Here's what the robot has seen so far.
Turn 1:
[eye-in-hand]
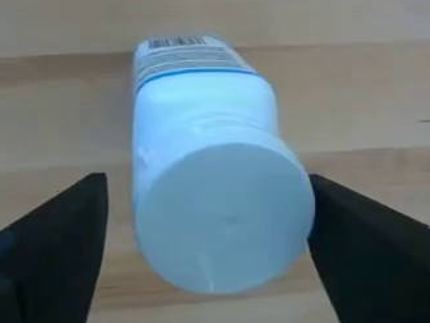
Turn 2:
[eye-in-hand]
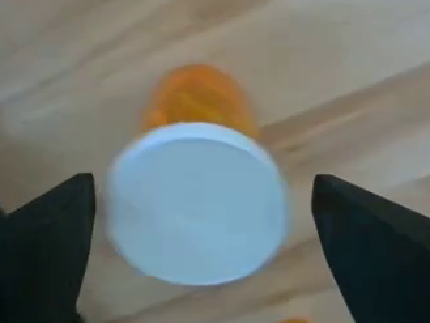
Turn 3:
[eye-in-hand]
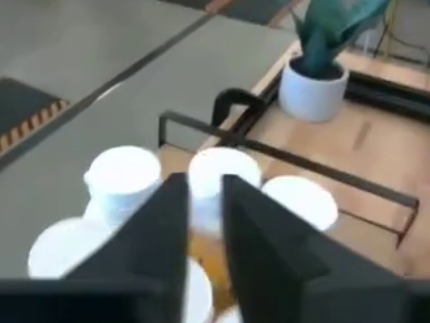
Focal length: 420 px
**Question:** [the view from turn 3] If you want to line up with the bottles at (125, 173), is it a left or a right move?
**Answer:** left

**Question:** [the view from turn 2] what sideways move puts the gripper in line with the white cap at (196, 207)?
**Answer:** 0.3cm to the left

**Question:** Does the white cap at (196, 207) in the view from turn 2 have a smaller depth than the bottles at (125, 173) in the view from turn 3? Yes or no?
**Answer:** yes

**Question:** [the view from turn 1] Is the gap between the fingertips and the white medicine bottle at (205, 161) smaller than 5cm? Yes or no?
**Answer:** yes

